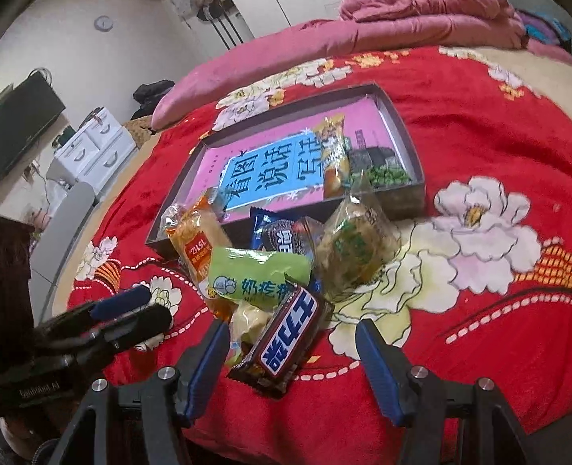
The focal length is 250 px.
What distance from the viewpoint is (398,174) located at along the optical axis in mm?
181

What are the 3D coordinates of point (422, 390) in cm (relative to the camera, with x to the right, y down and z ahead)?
(4.4, 5.0, 5.8)

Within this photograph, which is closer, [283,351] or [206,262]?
[283,351]

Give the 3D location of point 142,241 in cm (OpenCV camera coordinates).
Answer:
(-22.0, 0.8, 33.1)

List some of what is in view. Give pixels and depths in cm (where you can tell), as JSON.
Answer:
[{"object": "chocolate bar", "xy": [287, 338], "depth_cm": 14.0}, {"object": "shallow dark tray", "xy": [411, 148], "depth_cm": 18.9}, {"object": "small pale packet", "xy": [247, 326], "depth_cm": 15.3}, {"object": "red floral bedspread", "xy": [497, 112]}]

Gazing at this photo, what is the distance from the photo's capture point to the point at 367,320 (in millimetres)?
111

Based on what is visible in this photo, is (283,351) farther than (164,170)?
No

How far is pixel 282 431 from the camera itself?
121mm

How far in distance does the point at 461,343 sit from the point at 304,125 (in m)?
0.322

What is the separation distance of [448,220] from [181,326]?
0.251 meters

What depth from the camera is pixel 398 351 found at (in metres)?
0.083

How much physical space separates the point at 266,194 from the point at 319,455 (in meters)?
0.243

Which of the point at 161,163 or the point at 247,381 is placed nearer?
the point at 247,381

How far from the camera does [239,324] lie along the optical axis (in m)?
0.157

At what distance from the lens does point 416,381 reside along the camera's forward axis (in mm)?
63

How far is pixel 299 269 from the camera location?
17.0 centimetres

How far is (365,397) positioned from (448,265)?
100mm

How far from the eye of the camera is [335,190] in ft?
0.648
